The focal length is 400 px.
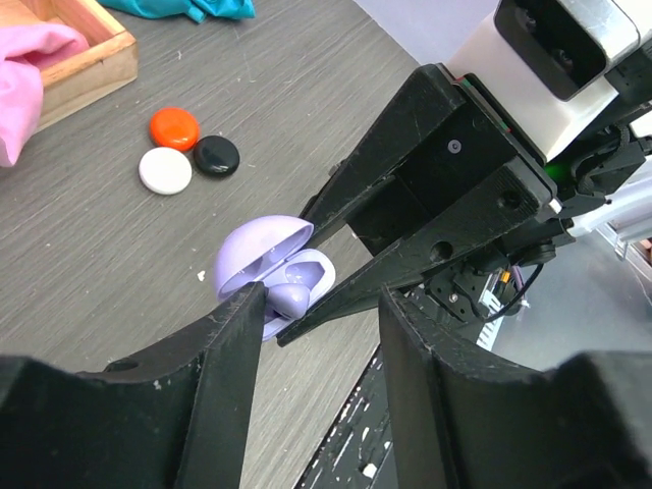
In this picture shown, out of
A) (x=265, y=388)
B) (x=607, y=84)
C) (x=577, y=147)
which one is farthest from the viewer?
(x=265, y=388)

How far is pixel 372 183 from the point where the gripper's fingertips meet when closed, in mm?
51

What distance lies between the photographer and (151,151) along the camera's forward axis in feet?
1.288

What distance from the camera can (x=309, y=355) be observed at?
40.3 cm

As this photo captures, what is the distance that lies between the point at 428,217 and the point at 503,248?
0.309 meters

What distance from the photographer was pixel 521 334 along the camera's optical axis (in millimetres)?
534

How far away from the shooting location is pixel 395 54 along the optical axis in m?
0.645

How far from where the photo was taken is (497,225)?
0.152 m

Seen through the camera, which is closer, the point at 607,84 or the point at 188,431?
the point at 188,431

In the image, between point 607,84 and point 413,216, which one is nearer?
point 607,84

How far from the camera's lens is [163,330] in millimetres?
356

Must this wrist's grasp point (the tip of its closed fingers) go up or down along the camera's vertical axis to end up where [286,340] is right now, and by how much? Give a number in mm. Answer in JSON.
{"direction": "down", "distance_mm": 24}

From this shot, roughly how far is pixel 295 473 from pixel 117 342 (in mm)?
195

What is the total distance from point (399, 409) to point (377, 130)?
4.18 inches

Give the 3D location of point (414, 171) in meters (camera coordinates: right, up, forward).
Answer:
(0.040, 0.034, 0.184)

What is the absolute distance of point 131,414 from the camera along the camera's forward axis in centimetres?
5.1

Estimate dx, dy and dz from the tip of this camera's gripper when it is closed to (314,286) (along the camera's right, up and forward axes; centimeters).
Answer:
(-0.3, 0.0, 1.3)

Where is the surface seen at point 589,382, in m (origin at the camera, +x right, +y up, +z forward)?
(0.024, -0.013, 0.036)

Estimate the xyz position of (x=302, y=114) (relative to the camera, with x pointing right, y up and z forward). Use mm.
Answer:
(-31, 169, 514)

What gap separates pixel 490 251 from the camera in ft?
1.584

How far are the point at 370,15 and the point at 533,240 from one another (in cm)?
46.7

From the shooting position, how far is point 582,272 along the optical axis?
0.640 meters

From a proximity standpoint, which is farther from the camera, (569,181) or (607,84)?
(569,181)

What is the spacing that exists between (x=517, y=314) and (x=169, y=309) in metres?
0.444

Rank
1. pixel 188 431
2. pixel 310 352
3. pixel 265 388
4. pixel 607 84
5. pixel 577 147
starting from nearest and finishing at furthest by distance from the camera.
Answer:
pixel 188 431
pixel 607 84
pixel 577 147
pixel 265 388
pixel 310 352

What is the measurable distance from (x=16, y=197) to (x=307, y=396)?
12.51 inches

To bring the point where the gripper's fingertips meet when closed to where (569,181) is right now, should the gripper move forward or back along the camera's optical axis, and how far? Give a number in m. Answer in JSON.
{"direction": "forward", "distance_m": 0.099}
